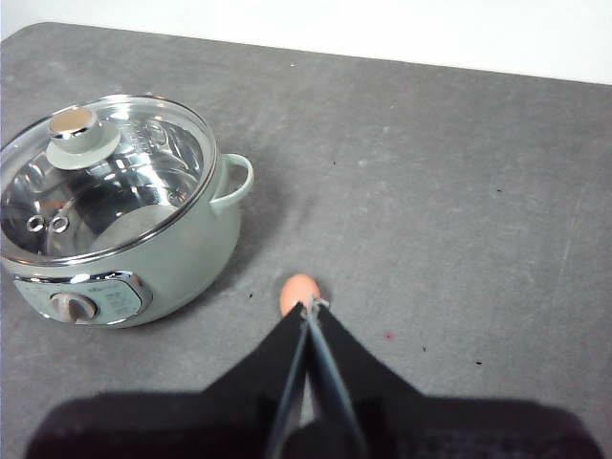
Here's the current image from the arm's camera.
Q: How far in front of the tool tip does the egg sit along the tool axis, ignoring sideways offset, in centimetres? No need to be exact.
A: 28 centimeters
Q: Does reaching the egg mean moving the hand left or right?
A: left
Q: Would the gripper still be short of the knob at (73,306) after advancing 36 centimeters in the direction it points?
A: no
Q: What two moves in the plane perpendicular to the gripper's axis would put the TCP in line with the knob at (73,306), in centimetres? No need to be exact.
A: 21 centimeters left, 13 centimeters down
